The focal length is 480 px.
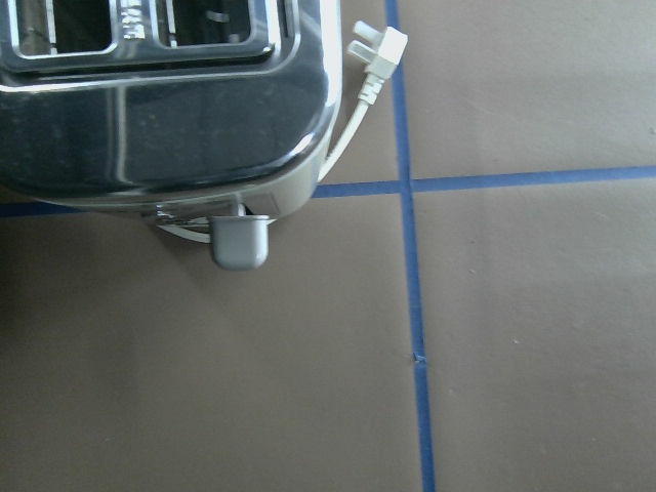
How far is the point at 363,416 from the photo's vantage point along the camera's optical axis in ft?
1.186

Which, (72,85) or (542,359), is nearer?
(72,85)

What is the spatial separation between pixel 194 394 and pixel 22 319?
0.471 feet

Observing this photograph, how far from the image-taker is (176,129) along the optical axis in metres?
0.182

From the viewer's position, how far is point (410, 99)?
0.365 meters

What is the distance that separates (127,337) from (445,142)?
0.284m

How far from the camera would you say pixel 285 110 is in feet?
0.601

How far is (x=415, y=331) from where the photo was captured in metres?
0.363

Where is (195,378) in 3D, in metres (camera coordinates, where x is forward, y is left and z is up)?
(0.362, 0.101, -0.099)

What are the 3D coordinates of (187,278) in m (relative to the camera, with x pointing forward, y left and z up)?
(0.364, 0.108, -0.023)

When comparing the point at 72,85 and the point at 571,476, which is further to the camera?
the point at 571,476

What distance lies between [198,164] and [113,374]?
249 millimetres

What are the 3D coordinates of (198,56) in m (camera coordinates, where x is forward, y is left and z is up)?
(0.184, 0.050, 0.074)

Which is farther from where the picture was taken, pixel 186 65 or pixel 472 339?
pixel 472 339

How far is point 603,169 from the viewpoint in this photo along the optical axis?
365mm

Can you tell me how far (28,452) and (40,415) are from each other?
0.098ft

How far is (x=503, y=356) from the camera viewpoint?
1.189 ft

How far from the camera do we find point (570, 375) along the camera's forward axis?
362mm

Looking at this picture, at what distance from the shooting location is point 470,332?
1.190 ft

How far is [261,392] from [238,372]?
0.076 feet

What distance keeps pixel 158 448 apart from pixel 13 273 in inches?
6.83
